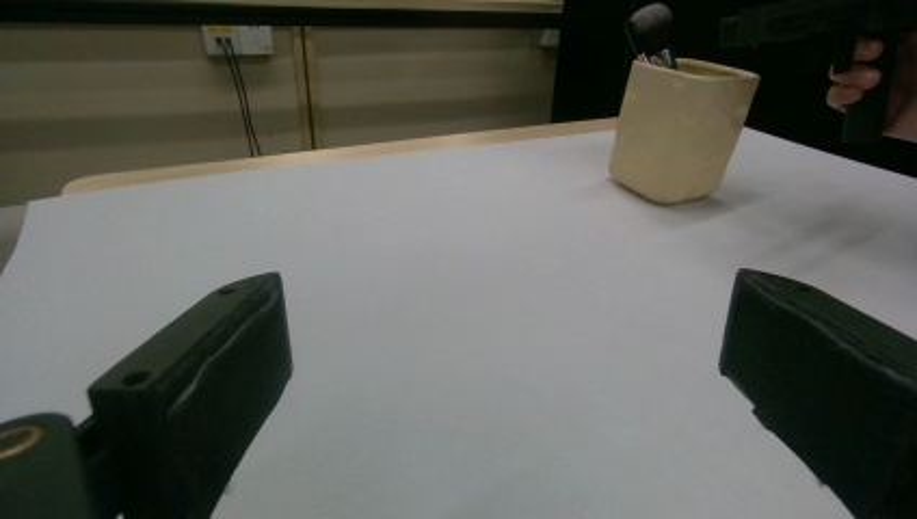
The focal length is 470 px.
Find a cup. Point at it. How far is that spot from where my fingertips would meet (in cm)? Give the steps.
Where the fingertips would meet: pixel (499, 291), depth: about 11.4 cm
Cup: pixel (686, 104), depth: about 36.2 cm
Ahead = object depth - fingertip depth = 36.2 - 11.4 = 24.8 cm
Right of the fingertips: about 16.7 cm
Down from the fingertips: about -12.8 cm
Total distance = sqrt(ahead^2 + right^2 + down^2) = sqrt(24.8^2 + 16.7^2 + (-12.8)^2) = 32.5 cm
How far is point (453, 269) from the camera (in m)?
0.30
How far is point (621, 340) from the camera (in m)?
0.26
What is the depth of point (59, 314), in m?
0.25
